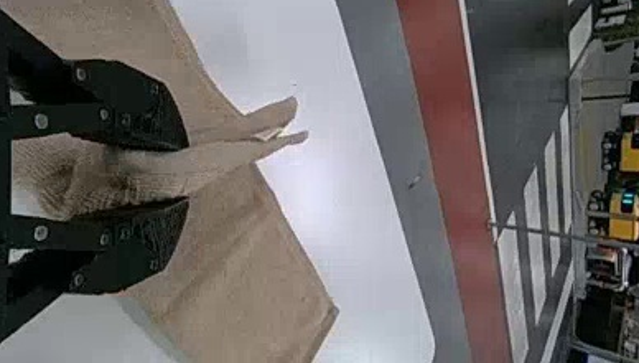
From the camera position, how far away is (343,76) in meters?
0.475

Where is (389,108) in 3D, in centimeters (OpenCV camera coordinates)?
(45.5, -48.0, 233.6)

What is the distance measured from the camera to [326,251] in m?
0.485

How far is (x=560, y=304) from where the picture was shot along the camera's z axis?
5.812m

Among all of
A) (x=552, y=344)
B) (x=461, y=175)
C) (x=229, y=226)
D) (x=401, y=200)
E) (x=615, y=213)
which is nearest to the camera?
(x=229, y=226)

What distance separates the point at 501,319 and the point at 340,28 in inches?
173.06

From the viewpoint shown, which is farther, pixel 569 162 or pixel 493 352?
pixel 569 162

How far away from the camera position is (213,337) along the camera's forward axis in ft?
1.156

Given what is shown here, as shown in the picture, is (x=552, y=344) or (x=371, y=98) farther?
(x=552, y=344)

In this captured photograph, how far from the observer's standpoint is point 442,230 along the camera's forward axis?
2937 mm

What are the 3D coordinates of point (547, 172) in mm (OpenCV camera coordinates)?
(3027, -122, 4786)

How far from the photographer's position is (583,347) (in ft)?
19.516

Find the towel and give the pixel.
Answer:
(241, 269)

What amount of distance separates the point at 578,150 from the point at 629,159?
2436 mm

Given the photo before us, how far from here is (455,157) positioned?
2.951m

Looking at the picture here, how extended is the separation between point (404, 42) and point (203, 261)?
7.692ft

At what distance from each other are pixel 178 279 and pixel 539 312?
5.823m

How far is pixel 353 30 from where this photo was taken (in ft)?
6.615
